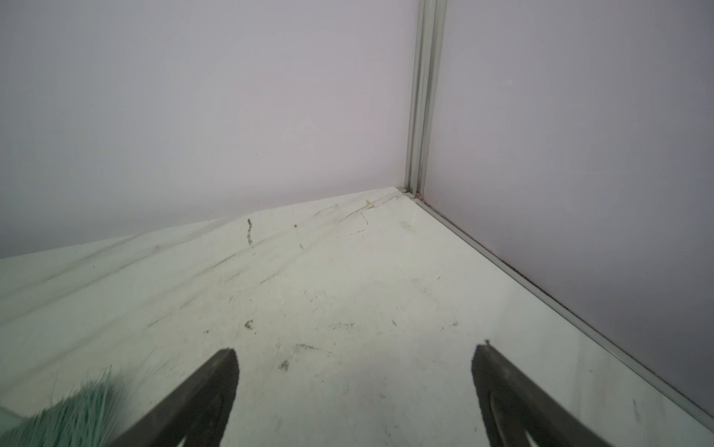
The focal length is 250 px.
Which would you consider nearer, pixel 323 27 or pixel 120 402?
pixel 120 402

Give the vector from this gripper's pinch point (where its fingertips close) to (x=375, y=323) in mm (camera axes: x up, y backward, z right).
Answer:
(-44, -143, 23)

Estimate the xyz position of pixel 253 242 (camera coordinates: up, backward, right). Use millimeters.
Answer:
(-34, -349, -138)

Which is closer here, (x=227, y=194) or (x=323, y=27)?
(x=323, y=27)

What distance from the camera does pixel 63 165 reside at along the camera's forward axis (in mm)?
331

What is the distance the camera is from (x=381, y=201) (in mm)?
447

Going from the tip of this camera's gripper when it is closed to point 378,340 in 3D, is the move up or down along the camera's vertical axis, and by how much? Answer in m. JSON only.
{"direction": "down", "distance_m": 0.052}

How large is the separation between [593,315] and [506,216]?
0.466 feet

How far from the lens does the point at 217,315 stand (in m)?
0.246

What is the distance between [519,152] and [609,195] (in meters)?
0.105

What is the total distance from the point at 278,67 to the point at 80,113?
25.6 centimetres

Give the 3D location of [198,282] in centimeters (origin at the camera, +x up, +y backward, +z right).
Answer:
(-7.0, -28.4, -17.4)

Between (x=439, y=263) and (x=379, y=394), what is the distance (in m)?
0.165

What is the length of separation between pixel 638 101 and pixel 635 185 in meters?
0.071

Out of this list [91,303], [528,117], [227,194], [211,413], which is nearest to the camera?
[211,413]

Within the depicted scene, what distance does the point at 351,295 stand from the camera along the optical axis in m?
0.266

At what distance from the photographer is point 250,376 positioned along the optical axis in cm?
19.7

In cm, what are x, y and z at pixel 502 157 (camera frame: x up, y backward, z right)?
(7.8, -35.6, 21.2)

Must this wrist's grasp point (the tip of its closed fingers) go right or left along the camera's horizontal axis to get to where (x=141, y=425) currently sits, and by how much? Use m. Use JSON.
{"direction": "left", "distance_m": 0.051}

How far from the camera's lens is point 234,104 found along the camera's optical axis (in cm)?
37.5

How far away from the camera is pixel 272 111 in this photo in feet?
1.306

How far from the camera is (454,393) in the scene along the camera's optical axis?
18.6 centimetres

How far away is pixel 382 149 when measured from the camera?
500mm

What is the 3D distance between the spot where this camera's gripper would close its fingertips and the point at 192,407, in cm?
5.0

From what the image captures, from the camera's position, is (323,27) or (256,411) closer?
(256,411)

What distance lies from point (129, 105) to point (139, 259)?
19.0 centimetres

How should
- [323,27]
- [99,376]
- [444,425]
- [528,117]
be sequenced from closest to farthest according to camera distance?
[444,425] < [99,376] < [528,117] < [323,27]
